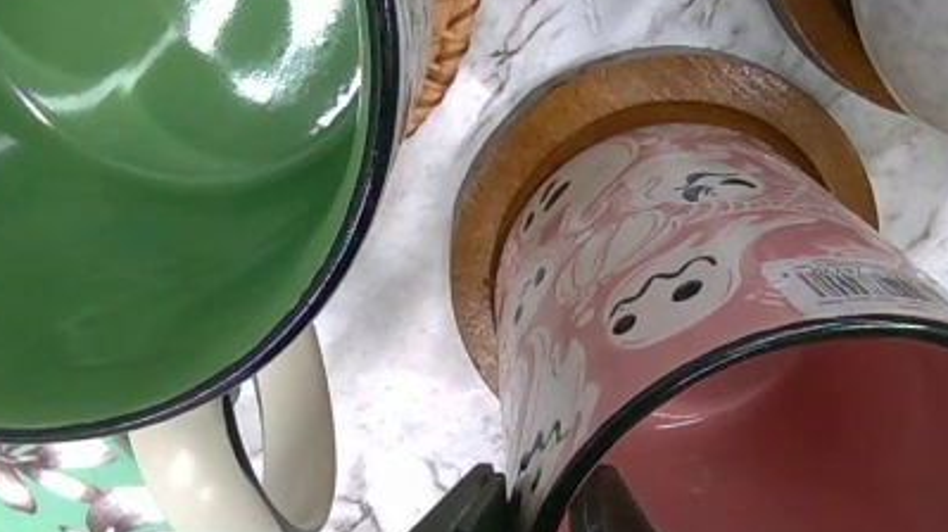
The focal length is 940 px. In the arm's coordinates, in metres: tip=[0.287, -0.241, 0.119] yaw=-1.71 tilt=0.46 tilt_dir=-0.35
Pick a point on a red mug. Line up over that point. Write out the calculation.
Red mug: pixel (766, 331)
Going straight down, the gripper lands at: (538, 481)
Gap right in the image ≈ 0.026 m
Gap up in the image ≈ 0.035 m
Image right, in the arm's axes = (cos(yaw), sin(yaw)) = (cos(-1.71), sin(-1.71)) = (-0.139, -0.990)
Image up, in the arm's axes = (-sin(yaw), cos(yaw)) = (0.990, -0.139)
Move = gap right × image right + gap up × image up = 0.026 × (-0.139, -0.990) + 0.035 × (0.990, -0.139) = (0.031, -0.031) m
Target = tip + move = (0.287, -0.241) + (0.031, -0.031) = (0.318, -0.272) m
Length of the move = √(0.031² + (-0.031)²) = 0.044 m
Lined up before moving (within 0.02 m)? 0.044 ≥ 0.02, so no
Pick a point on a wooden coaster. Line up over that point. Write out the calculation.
Wooden coaster: pixel (647, 89)
Going straight down, the gripper lands at: (538, 481)
Gap right in the image ≈ 0.033 m
Gap up in the image ≈ 0.048 m
Image right, in the arm's axes = (cos(yaw), sin(yaw)) = (cos(-1.71), sin(-1.71)) = (-0.139, -0.990)
Image up, in the arm's axes = (-sin(yaw), cos(yaw)) = (0.990, -0.139)
Move = gap right × image right + gap up × image up = 0.033 × (-0.139, -0.990) + 0.048 × (0.990, -0.139) = (0.043, -0.039) m
Target = tip + move = (0.287, -0.241) + (0.043, -0.039) = (0.330, -0.280) m
Length of the move = √(0.043² + (-0.039)²) = 0.058 m
Lined up before moving (within 0.02 m)? 0.058 ≥ 0.02, so no
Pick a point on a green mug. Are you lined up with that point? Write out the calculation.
Green mug: pixel (77, 93)
Going straight down, the gripper lands at: (538, 481)
Gap right in the image ≈ -0.090 m
Gap up in the image ≈ 0.050 m
Image right, in the arm's axes = (cos(yaw), sin(yaw)) = (cos(-1.71), sin(-1.71)) = (-0.139, -0.990)
Image up, in the arm's axes = (-sin(yaw), cos(yaw)) = (0.990, -0.139)
Move = gap right × image right + gap up × image up = -0.090 × (-0.139, -0.990) + 0.050 × (0.990, -0.139) = (0.062, 0.082) m
Target = tip + move = (0.287, -0.241) + (0.062, 0.082) = (0.349, -0.159) m
Length of the move = √(0.062² + 0.082²) = 0.103 m
Lined up (within 0.02 m)? 0.103 ≥ 0.02, so no
